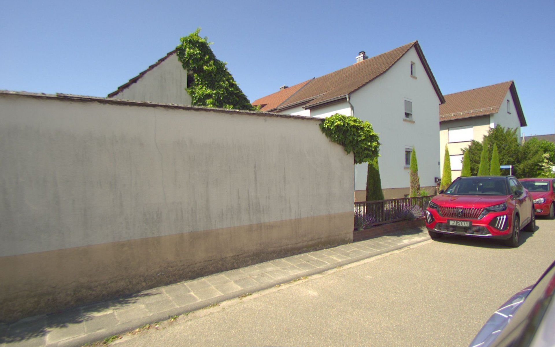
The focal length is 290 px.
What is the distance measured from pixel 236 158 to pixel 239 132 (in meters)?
0.44

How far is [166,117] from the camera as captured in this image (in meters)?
4.11

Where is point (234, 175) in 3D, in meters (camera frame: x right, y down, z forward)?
(-0.65, 0.08, 4.76)

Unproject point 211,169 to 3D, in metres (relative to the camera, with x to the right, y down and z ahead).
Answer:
(-0.98, -0.02, 4.51)

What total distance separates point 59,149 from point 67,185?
42 cm

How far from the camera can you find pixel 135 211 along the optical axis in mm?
3817

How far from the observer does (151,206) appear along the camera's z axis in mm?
3957

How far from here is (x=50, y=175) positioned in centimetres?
328

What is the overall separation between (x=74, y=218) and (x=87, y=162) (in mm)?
654

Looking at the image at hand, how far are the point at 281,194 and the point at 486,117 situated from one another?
3010 centimetres

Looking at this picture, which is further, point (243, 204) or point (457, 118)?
point (457, 118)

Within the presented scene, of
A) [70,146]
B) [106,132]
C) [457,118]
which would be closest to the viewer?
[70,146]

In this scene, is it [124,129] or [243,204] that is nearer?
[124,129]

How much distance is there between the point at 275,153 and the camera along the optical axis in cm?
530

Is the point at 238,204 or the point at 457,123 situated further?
the point at 457,123

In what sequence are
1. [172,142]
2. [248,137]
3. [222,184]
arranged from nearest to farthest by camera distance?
[172,142] → [222,184] → [248,137]

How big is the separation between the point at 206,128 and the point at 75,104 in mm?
1693

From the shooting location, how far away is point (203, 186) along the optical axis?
443 centimetres

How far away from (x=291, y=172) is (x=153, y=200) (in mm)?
2560

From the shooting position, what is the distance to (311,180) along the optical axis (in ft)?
19.2

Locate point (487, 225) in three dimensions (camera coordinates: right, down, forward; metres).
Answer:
(4.46, 1.11, 5.99)

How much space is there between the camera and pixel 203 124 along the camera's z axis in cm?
446

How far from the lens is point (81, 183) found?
346 centimetres
